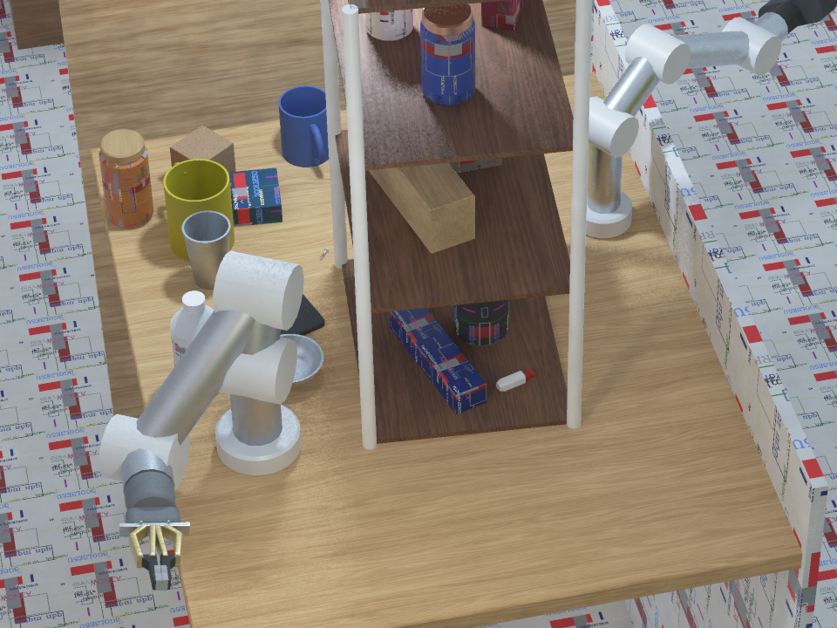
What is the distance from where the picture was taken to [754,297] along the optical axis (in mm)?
5237

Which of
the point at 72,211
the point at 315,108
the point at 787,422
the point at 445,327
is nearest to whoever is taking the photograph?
the point at 787,422

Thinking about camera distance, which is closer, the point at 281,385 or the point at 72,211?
the point at 281,385

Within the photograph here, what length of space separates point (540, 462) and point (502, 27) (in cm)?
56.7

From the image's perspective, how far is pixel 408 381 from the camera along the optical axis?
3789mm

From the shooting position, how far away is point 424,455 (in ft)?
12.134

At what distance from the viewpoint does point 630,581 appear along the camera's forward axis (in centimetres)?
353.2

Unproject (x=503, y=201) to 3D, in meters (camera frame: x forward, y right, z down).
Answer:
(3.697, 0.111, -0.146)

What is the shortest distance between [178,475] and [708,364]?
0.736 meters

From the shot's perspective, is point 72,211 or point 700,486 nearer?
point 700,486

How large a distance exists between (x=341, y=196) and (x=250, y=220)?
8.06 inches

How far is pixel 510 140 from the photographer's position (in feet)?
11.223

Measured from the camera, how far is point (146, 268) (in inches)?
156.59

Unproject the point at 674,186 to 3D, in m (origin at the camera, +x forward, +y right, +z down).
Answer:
(3.907, 0.353, -0.176)

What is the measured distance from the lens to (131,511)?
351.1cm

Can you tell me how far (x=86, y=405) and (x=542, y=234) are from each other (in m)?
1.626

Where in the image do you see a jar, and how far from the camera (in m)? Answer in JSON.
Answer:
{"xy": [447, 54], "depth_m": 3.411}

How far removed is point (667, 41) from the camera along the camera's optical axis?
3.897m
